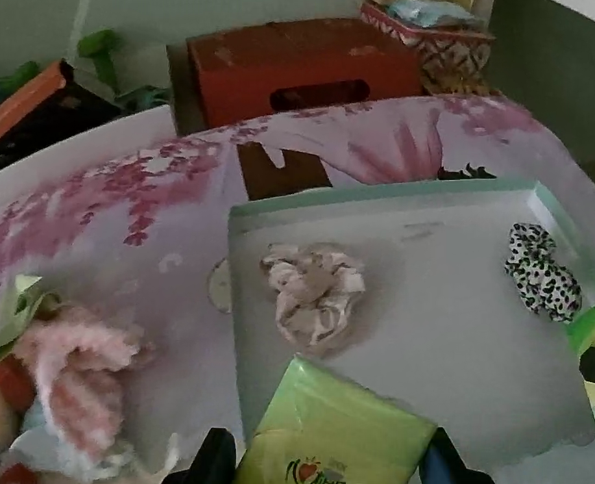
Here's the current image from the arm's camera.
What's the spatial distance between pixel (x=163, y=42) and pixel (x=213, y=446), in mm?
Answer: 752 millimetres
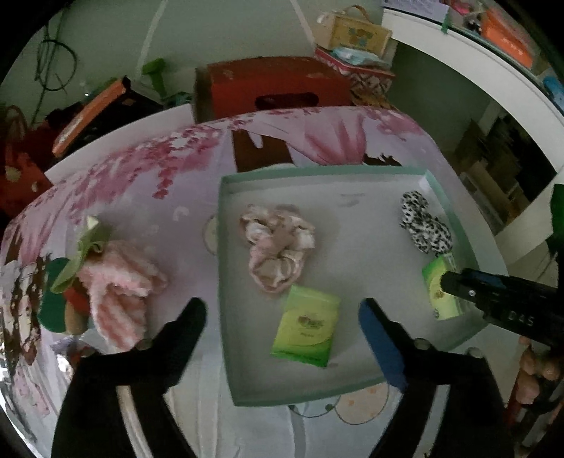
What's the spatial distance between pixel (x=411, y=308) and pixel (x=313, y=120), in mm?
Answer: 334 millimetres
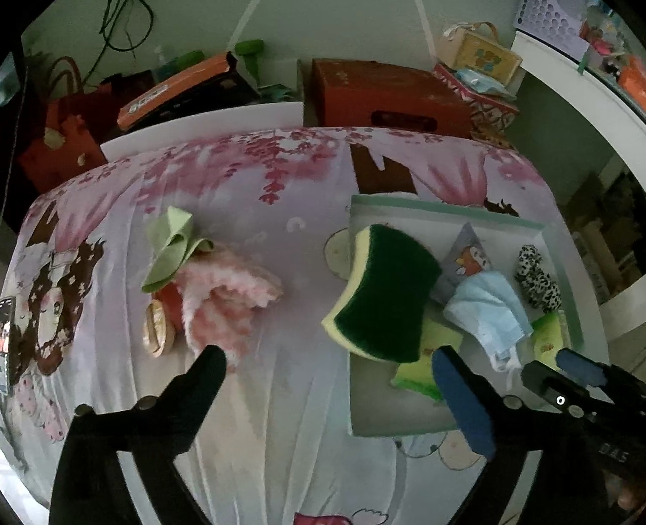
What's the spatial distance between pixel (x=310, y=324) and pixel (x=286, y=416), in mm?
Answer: 84 millimetres
